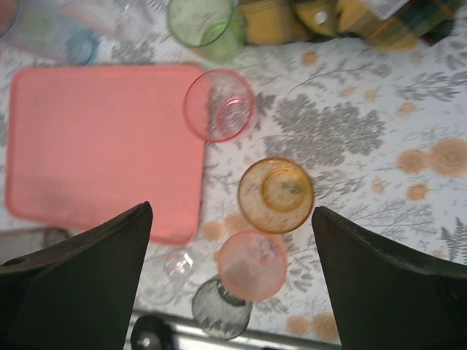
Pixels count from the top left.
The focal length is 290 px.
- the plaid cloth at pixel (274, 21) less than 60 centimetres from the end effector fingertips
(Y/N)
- Y.
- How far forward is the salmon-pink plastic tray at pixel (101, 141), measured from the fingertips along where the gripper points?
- Still 26.2 centimetres.
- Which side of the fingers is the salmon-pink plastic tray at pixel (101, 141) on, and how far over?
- Best guess: 22.0 centimetres to the left.
